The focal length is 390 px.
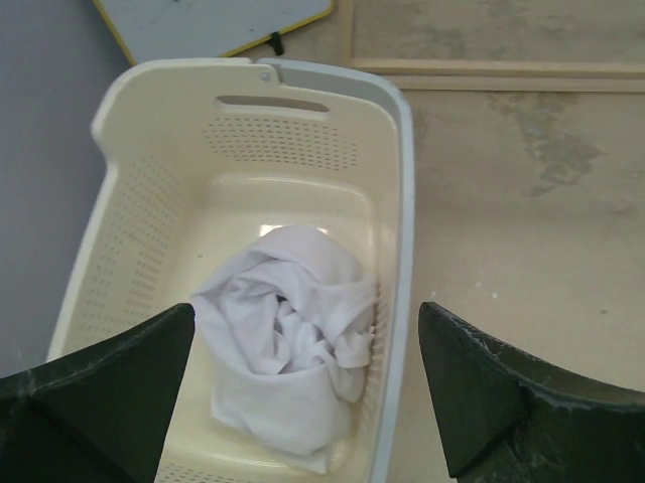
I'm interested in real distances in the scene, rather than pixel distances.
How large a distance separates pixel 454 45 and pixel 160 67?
0.43m

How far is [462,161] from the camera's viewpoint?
1.693 ft

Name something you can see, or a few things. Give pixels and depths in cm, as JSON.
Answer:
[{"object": "cream basket", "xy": [404, 201], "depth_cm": 29.1}, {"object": "white t-shirt", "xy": [281, 353], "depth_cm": 38.9}]

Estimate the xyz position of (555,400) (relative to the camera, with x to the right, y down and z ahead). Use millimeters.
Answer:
(36, 25, 62)

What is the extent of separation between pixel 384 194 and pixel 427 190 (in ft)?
0.33

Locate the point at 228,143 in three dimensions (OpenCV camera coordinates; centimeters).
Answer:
(-11.4, -11.6, 44.8)

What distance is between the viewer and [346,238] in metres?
0.49

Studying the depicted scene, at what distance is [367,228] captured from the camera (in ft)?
1.60

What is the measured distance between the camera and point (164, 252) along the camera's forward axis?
0.45 m

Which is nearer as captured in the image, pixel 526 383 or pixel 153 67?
pixel 526 383

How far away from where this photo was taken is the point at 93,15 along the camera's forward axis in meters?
0.50

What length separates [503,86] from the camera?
1.768ft

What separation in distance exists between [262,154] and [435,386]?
0.39 metres

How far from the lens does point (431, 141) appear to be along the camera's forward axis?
527 mm

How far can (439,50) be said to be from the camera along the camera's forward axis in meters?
0.57

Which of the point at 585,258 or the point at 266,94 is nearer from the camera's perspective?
the point at 266,94

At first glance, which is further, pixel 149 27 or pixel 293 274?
pixel 149 27

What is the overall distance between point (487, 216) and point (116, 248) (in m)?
0.42
